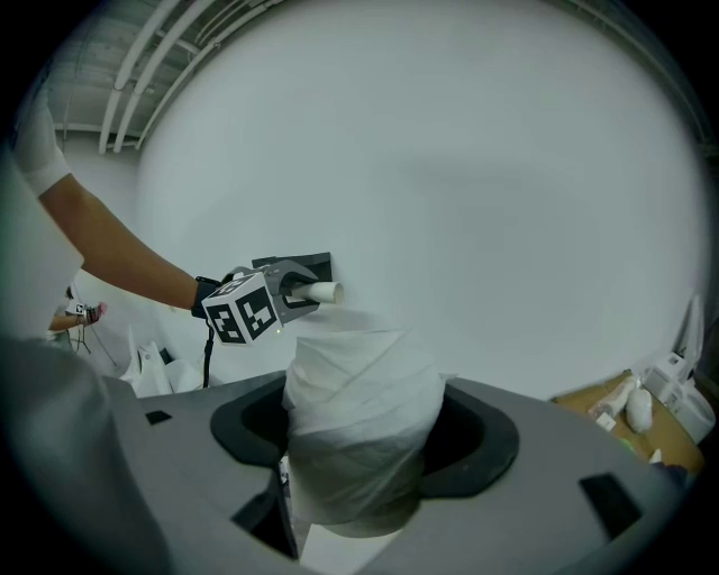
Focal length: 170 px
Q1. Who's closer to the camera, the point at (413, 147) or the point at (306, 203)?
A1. point at (413, 147)

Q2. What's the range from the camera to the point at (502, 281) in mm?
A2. 315

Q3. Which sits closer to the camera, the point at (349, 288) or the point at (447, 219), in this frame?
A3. point at (447, 219)

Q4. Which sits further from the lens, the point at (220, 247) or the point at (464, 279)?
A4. point at (220, 247)

